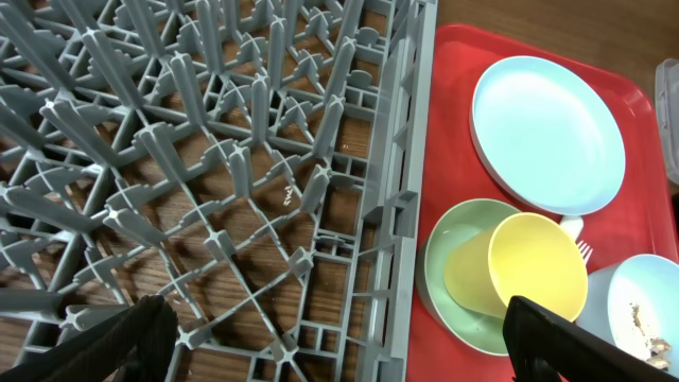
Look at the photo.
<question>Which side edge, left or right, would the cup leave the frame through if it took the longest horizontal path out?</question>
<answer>left</answer>
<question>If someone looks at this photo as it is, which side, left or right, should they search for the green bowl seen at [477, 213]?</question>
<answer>right</answer>
